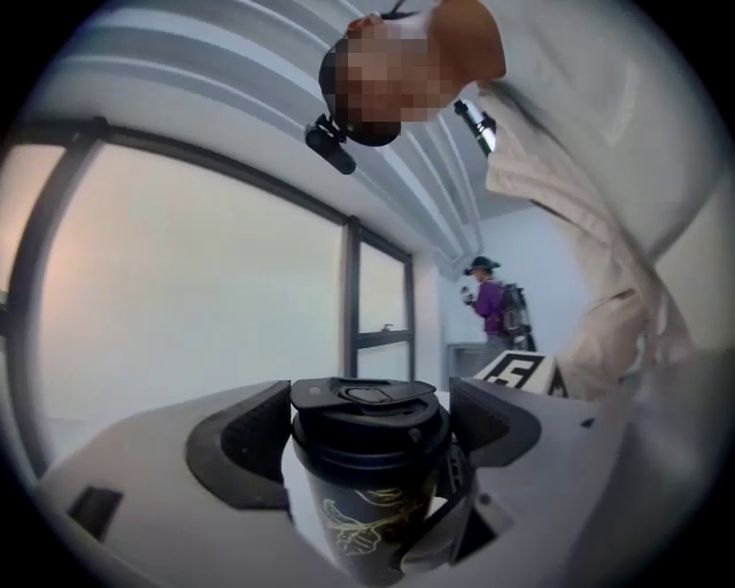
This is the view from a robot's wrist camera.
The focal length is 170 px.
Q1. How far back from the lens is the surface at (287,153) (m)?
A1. 0.75

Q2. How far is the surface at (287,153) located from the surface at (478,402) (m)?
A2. 1.22

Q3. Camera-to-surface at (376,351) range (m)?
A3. 1.48

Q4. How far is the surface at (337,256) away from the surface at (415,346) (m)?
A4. 1.40

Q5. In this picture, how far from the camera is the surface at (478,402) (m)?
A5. 0.07

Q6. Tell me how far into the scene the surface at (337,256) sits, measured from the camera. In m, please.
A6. 1.24

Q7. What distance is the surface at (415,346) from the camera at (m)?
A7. 2.01

